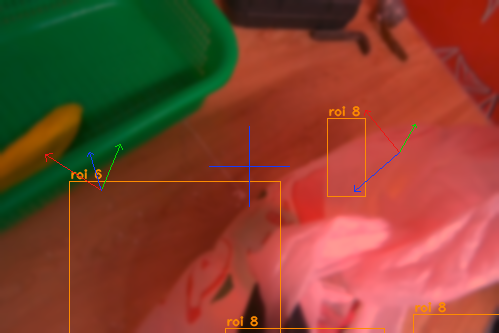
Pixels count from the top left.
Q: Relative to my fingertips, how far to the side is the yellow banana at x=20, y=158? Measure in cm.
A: left 24.0 cm
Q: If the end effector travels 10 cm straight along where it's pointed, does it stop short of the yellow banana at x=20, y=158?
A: yes
